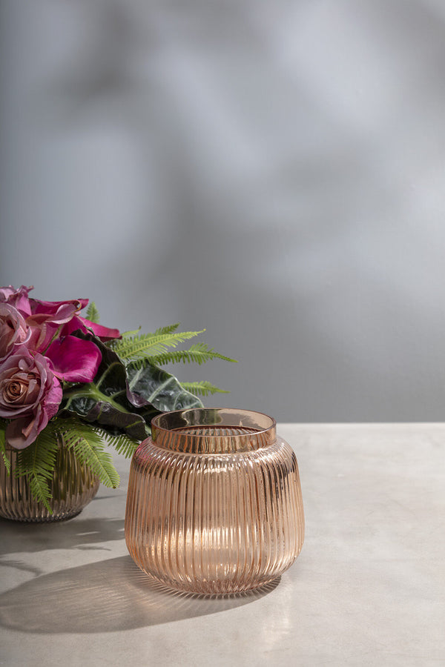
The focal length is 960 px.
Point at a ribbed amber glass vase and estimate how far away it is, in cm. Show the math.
Position in the image: (214, 502)
Edge pixels: (213, 410), (216, 592)
Apparent span = √((216 − 213)² + (592 − 410)²) = 182 px
Physical span ≈ 16.0 cm
Distance from the camera = focal length × physical span ÷ apparent span = 960 × 16.0 ÷ 182 = 84.4 cm
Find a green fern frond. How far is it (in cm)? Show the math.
Position in the image: (150, 344)
Edge pixels: (115, 351), (205, 330)
Apparent span = √((205 − 115)² + (351 − 330)²) = 92 px
Physical span ≈ 10.1 cm
Distance from the camera = focal length × physical span ÷ apparent span = 960 × 10.1 ÷ 92 = 105.4 cm
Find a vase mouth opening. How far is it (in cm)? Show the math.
Position in the image: (213, 430)
Edge pixels: (151, 430), (276, 430)
Apparent span = 276 − 151 = 125 px
Physical span ≈ 11.7 cm
Distance from the camera = focal length × physical span ÷ apparent span = 960 × 11.7 ÷ 125 = 89.9 cm
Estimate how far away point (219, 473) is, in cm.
83.6
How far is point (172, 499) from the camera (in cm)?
83.7
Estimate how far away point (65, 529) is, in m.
0.997
